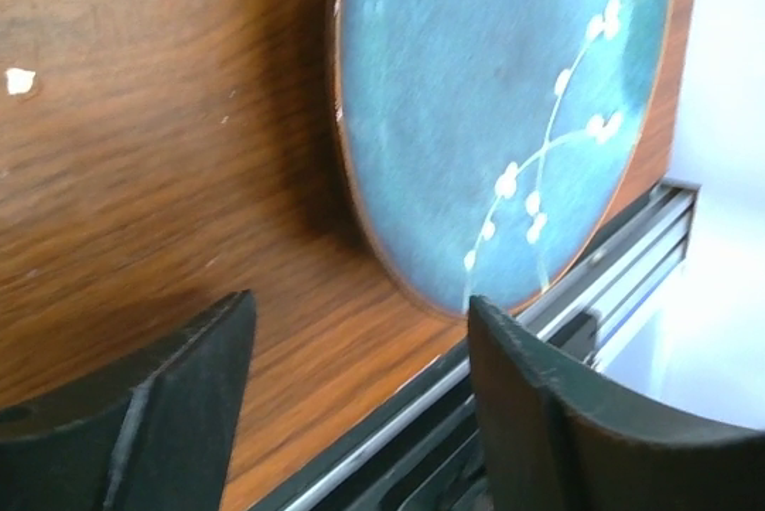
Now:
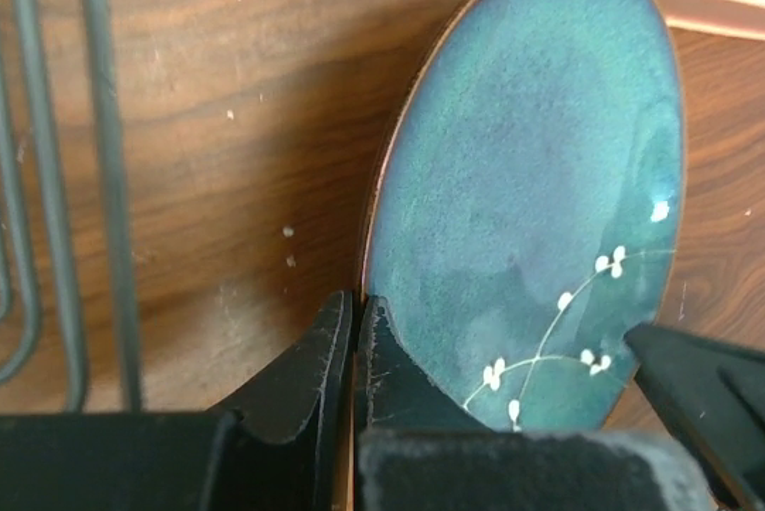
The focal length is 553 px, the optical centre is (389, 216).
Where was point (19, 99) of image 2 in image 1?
out of view
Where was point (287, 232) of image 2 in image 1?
moved
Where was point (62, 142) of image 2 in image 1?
out of view
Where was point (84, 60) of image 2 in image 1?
out of view
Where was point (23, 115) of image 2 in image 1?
out of view
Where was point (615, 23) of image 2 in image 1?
out of view
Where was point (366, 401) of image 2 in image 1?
on the gripper
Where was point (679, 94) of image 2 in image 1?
out of view
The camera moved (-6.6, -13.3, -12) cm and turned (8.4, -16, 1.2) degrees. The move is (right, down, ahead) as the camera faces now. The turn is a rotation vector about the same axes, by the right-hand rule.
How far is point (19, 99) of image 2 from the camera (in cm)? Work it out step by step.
Match in image 1: out of view, so can't triangulate
Estimated depth ≈ 14.8 cm
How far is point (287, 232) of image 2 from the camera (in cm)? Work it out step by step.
Match in image 1: it moved, so can't triangulate
Estimated depth ≈ 19.4 cm
